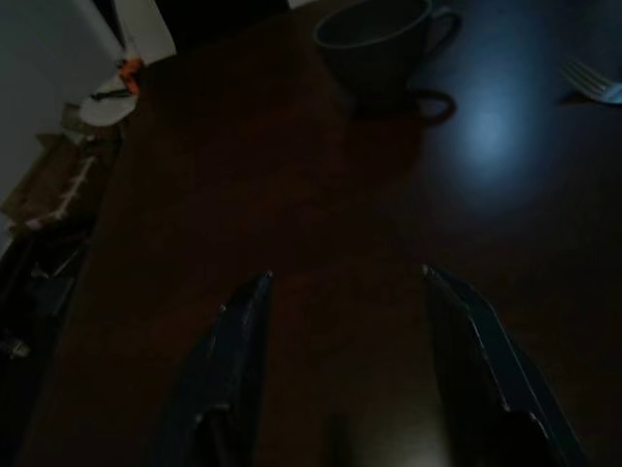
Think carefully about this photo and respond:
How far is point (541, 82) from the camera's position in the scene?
0.302 meters

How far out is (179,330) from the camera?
0.237m

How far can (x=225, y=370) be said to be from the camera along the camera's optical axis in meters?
0.071

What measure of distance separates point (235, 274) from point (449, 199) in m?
0.143

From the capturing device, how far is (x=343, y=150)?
31.3cm

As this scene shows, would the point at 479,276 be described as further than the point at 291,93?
No

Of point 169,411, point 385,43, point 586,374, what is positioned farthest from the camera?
point 385,43

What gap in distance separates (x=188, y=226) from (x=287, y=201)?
8.0 centimetres

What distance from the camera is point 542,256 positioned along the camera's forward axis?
0.664ft

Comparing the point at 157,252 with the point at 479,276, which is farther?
the point at 157,252

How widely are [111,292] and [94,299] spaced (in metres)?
0.013

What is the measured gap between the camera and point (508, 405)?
6.6 cm

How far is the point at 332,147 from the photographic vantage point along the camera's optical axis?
0.320 m

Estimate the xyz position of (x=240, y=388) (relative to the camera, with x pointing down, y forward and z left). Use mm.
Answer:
(27, 70, 13)

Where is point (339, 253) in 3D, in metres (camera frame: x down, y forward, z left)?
(0.012, 0.239, -0.015)

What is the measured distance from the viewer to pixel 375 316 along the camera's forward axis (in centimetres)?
20.4

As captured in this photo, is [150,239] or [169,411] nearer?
[169,411]

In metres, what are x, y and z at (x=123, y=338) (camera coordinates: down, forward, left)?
(0.065, 0.245, 0.119)

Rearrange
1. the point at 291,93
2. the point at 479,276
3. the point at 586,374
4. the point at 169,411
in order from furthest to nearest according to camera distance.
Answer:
the point at 291,93, the point at 479,276, the point at 586,374, the point at 169,411

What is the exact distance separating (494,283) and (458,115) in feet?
0.514

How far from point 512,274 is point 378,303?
69 millimetres

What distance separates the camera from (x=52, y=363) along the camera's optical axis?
25.2 centimetres

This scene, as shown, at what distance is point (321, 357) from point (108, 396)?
0.124 meters
